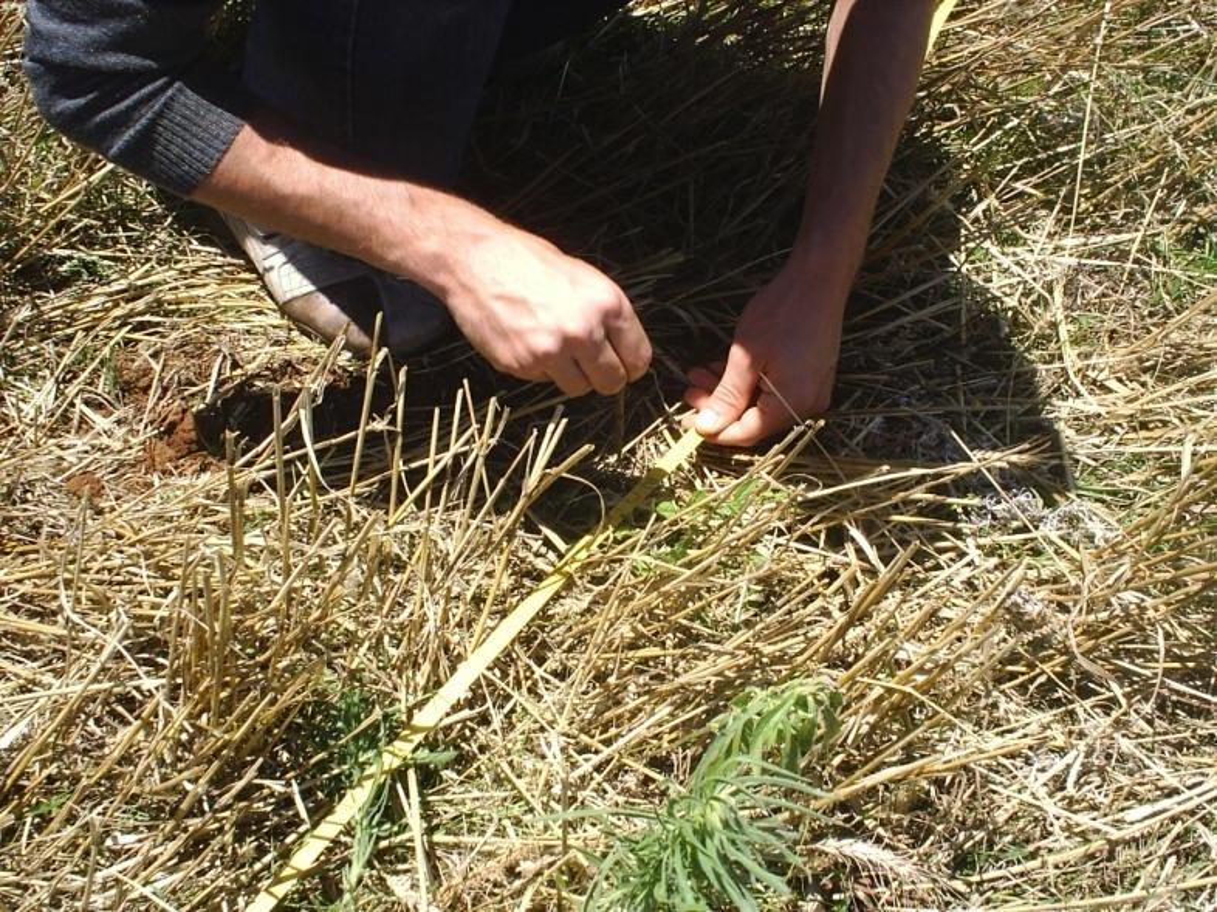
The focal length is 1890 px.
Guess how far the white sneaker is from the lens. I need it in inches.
42.7 inches
